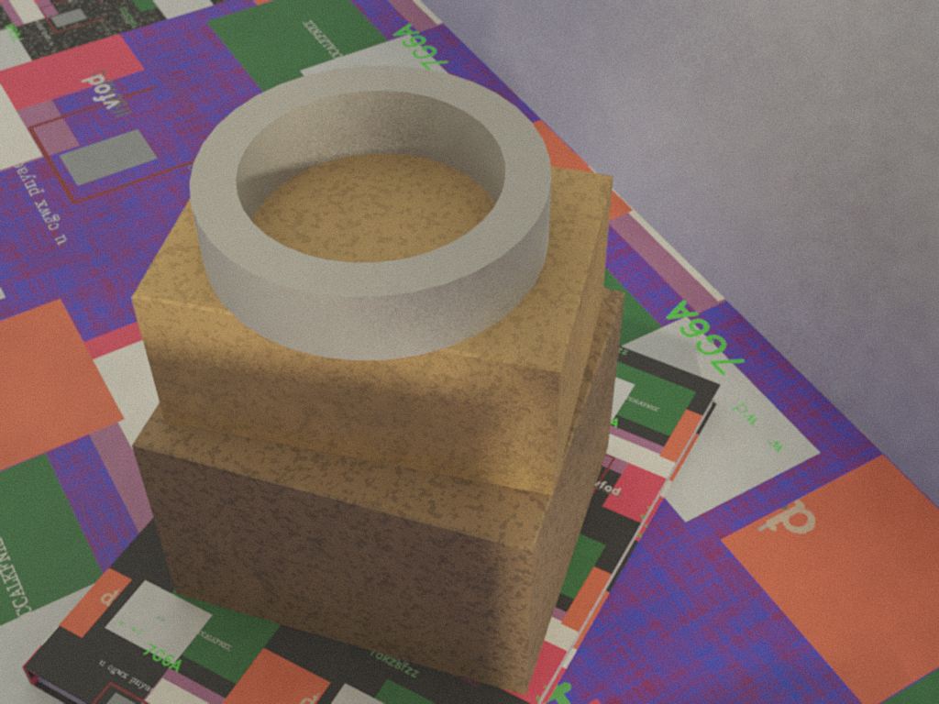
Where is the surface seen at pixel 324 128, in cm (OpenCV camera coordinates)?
(-4.4, -6.8, 41.0)

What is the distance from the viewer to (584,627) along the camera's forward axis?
1.576 ft

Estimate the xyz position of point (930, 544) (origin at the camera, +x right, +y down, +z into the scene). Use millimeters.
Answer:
(173, 73, 505)

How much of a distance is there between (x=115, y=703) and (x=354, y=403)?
0.145 metres

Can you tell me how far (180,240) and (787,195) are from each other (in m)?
0.248

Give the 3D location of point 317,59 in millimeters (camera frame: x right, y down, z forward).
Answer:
(-82, -158, 722)

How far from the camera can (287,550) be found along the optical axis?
16.95 inches

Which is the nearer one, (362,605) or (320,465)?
(320,465)

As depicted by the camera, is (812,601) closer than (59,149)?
Yes

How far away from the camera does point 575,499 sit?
0.457 m

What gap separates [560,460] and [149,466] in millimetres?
129

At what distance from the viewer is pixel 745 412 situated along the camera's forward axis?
55.0cm

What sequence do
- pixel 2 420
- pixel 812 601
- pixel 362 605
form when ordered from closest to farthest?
pixel 362 605 → pixel 812 601 → pixel 2 420

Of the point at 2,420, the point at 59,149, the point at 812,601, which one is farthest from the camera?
the point at 59,149

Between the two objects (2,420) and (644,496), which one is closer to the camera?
(644,496)

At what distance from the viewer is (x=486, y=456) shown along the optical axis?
393 millimetres

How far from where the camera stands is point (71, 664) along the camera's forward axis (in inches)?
18.05

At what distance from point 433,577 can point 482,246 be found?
114mm

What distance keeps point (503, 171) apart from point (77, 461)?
0.797 ft

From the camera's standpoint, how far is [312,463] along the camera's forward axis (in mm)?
409

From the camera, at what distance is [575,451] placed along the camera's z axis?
16.88 inches

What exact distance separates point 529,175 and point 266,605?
0.182 metres

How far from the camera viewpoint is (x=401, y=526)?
1.311 feet
